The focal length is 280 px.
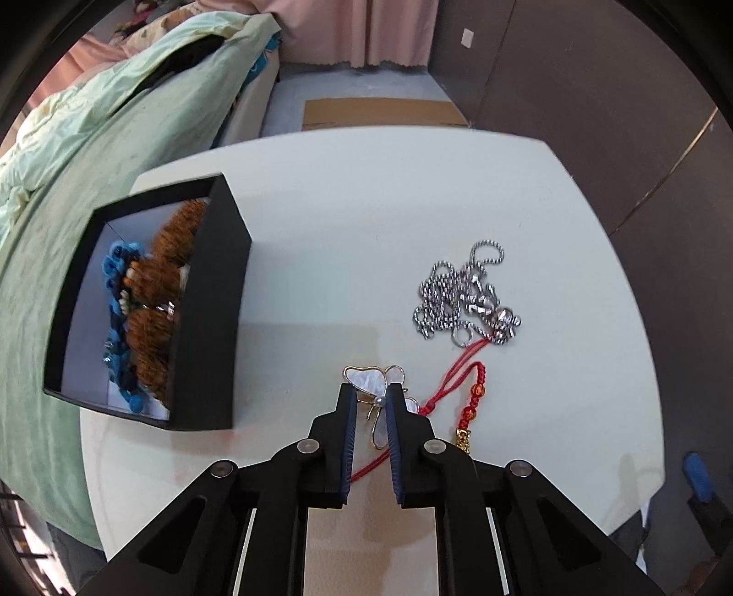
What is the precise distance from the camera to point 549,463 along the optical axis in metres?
0.122

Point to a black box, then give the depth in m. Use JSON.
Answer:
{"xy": [151, 312], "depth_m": 0.079}

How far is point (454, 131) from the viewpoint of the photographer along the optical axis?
8.60 inches

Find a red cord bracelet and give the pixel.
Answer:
[478,390]

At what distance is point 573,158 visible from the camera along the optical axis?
0.487 m

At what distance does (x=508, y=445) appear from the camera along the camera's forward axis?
0.420ft

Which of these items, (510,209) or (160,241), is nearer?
(160,241)

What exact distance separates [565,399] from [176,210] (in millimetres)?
253

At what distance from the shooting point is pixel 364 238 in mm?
170

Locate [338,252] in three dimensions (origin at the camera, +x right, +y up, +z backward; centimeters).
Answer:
(-1.8, 4.0, -16.6)

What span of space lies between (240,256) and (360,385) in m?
0.098

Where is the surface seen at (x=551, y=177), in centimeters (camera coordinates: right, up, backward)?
(17.5, 13.5, -20.3)

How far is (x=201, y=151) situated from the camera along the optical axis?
1.133 feet

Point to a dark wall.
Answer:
(596, 92)

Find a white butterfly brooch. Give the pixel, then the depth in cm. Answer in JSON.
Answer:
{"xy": [377, 390], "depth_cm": 13.5}

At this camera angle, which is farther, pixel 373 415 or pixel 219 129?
pixel 219 129

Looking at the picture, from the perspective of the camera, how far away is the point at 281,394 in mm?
135

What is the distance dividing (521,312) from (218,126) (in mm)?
585

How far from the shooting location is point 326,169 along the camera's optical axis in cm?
19.2

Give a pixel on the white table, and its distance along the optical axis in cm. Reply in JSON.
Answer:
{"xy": [367, 206], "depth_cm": 17.9}

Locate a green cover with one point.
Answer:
(55, 193)

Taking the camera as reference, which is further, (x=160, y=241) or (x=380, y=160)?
(x=380, y=160)

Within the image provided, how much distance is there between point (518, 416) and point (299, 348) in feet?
0.412
